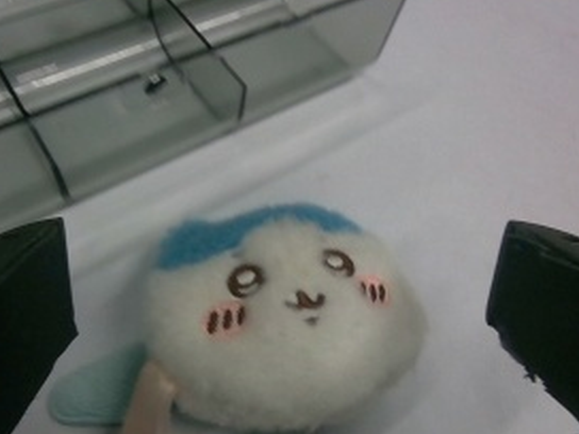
I need to know which is nearer the camera, pixel 379,173 or pixel 182,305.
=> pixel 182,305
Determine whether pixel 484,345 is located at a distance greater than 10 in from the camera.
=> no
What's the depth of pixel 258,262 in this frame?
=> 4.0 in
How far does the camera sit from pixel 386,288?
=> 4.2 in
what depth is pixel 543,137 at
=> 7.3 in
How far away from the viewer does pixel 113,341 sit?
=> 4.6 in
